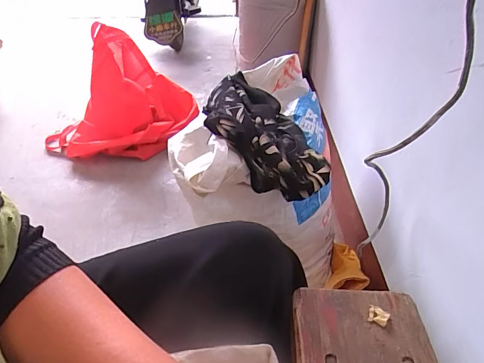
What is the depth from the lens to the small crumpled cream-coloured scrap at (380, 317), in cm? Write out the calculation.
Edges: (368, 309), (389, 319)
True span parallel to the image plane ≈ 2.5 cm
Apparent span = sqrt((389 - 368)^2 + (319 - 309)^2) = 23 px
Focal length ≈ 370 px
Distance = focal length * true span / apparent span = 370 * 2.5 / 23 = 40.2 cm
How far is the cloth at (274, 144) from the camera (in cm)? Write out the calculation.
Edges: (217, 85), (309, 197)
True span parallel to the image plane ≈ 28.7 cm
Apparent span = sqrt((309 - 217)^2 + (197 - 85)^2) = 145 px
Distance = focal length * true span / apparent span = 370 * 28.7 / 145 = 73.2 cm
